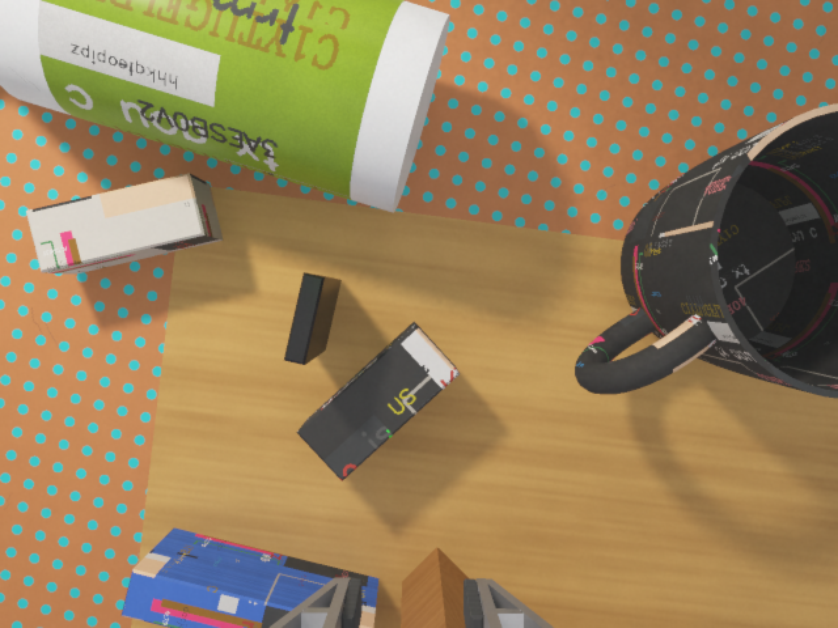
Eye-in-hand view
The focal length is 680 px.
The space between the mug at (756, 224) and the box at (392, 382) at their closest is 1.6 in.
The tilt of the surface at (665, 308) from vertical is 2 degrees.
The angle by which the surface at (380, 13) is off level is 36 degrees.
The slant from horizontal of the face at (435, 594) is 90 degrees.
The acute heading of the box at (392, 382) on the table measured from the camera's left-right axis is 42 degrees.
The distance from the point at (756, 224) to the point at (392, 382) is 6.1 in.
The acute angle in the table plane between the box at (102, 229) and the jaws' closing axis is 13 degrees.
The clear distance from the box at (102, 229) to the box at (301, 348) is 1.7 in.
